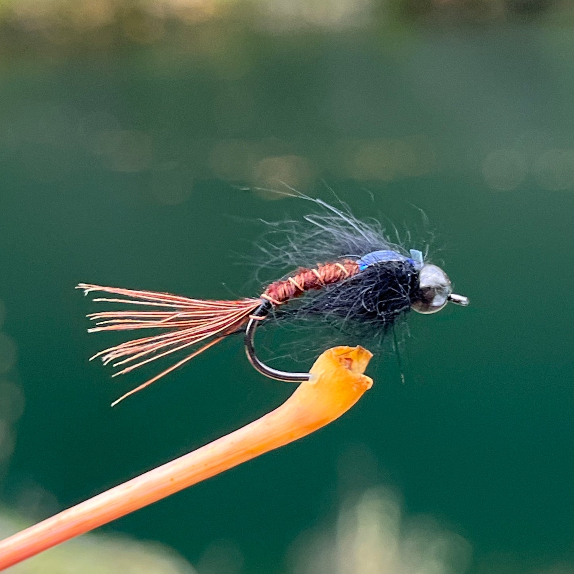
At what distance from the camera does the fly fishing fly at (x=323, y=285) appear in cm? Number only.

4.7

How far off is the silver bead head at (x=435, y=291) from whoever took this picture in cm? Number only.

4.7

